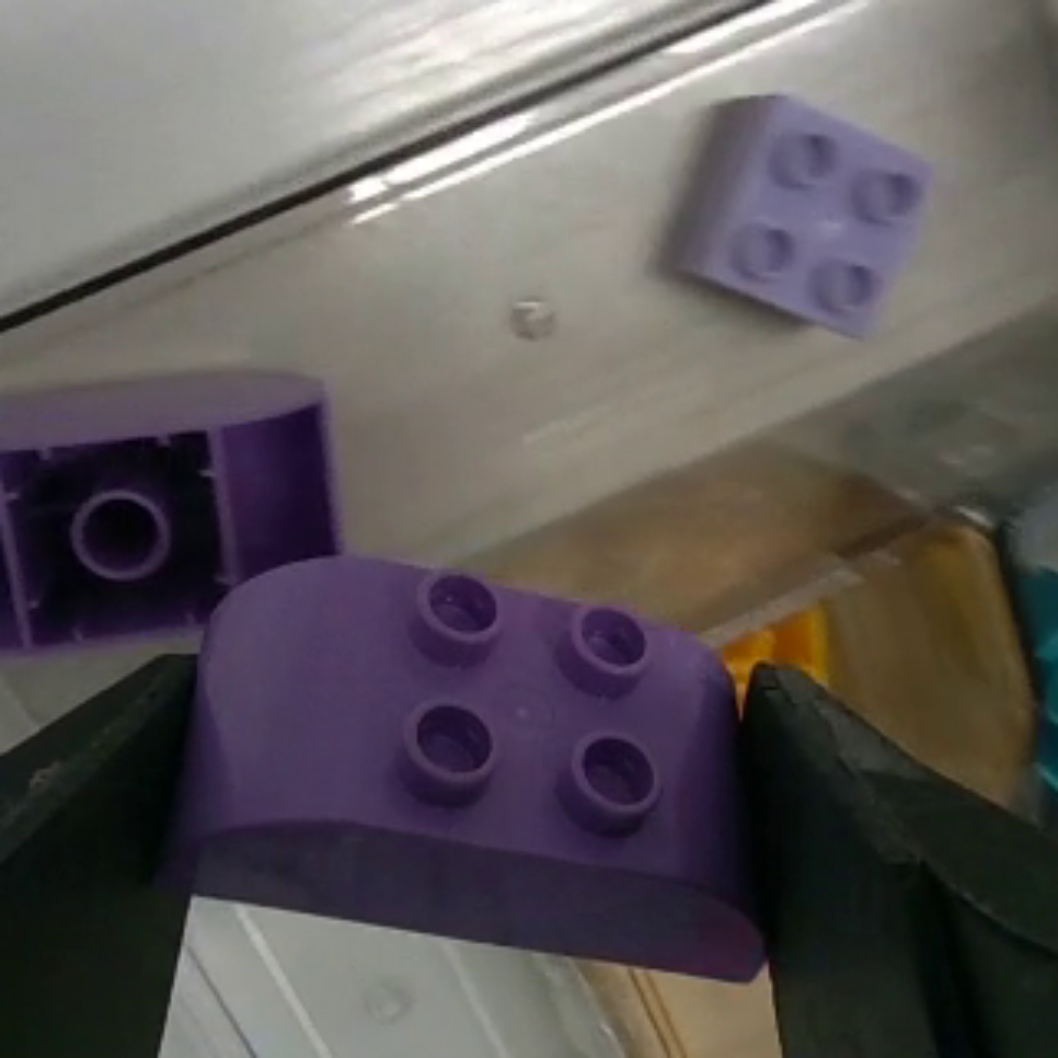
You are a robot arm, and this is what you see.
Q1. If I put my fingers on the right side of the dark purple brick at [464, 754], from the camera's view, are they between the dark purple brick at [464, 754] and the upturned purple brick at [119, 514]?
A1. no

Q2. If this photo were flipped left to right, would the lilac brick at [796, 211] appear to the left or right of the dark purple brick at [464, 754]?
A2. left

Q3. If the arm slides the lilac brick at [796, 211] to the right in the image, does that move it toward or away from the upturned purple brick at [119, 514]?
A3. away from

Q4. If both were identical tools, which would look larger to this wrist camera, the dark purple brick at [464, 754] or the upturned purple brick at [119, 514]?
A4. the dark purple brick

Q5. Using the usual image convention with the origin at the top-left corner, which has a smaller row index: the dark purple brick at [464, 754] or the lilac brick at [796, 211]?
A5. the lilac brick

